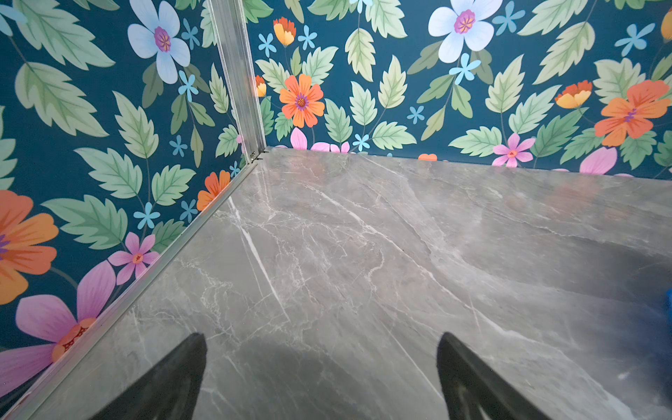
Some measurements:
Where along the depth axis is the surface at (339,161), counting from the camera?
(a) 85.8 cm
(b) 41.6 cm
(b) 41.6 cm
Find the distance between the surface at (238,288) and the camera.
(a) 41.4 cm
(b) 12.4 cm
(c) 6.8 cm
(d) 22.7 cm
(d) 22.7 cm
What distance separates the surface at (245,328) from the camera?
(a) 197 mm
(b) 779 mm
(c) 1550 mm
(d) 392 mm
(a) 197 mm
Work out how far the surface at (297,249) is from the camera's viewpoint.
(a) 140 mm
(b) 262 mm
(b) 262 mm
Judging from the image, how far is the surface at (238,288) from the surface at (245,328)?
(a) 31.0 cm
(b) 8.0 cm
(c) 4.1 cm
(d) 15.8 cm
(c) 4.1 cm
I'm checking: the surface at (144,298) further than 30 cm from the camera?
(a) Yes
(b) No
(b) No
